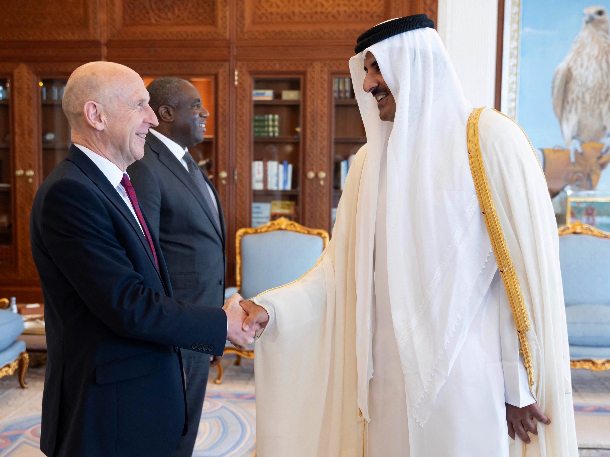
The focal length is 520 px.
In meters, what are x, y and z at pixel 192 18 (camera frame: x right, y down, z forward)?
(-0.91, -1.70, 4.22)

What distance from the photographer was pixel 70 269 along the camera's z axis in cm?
115

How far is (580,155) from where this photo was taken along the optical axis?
4315 mm

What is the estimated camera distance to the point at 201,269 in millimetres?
2153

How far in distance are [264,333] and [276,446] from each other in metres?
0.35

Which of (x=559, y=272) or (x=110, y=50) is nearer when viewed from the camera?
(x=559, y=272)

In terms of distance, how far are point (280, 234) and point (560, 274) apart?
9.48ft

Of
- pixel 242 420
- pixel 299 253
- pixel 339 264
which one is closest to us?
pixel 339 264

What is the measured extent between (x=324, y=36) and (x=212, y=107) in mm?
1062

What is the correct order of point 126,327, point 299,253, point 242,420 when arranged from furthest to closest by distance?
point 299,253 > point 242,420 > point 126,327

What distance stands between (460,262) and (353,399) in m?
0.58

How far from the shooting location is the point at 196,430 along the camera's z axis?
2.19 m

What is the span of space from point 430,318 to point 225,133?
3.22m

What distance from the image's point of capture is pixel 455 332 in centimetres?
134

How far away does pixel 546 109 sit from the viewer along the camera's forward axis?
14.3ft

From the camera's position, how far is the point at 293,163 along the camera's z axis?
4.39 meters

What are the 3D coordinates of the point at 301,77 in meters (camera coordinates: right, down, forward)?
(-0.03, -1.23, 4.25)

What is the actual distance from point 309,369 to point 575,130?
3691 millimetres

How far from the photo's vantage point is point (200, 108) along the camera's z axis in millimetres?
2405

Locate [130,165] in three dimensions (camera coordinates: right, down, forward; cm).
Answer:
(-70, -25, 208)

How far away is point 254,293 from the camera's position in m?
4.01

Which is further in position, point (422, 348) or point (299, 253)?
point (299, 253)

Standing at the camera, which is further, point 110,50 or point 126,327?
point 110,50
